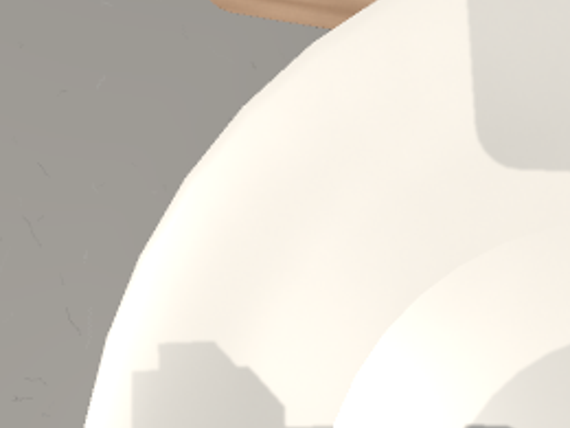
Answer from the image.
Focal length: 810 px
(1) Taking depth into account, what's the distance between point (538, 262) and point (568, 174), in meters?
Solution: 0.015 meters
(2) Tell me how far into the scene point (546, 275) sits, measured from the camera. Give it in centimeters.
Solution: 13.0 centimeters
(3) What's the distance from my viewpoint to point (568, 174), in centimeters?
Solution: 12.8 centimeters
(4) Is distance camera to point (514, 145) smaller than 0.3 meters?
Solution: yes
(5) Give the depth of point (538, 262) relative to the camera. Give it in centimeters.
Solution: 13.1 centimeters
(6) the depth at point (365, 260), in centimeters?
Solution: 14.4 centimeters
